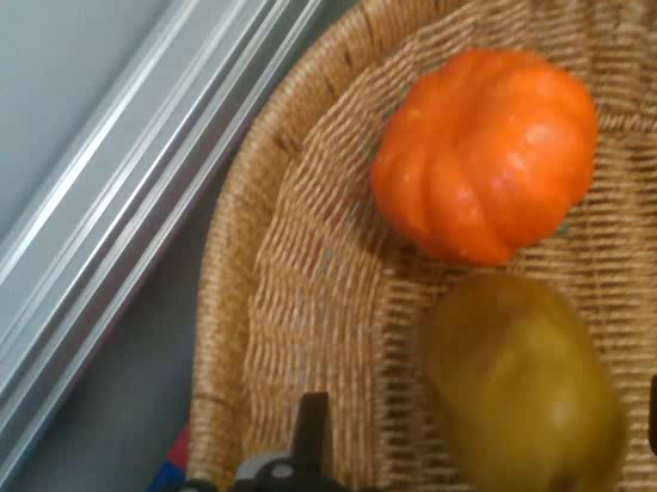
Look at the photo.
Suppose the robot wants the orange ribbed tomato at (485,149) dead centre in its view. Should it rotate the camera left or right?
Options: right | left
right
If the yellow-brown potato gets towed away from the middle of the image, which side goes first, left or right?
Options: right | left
right
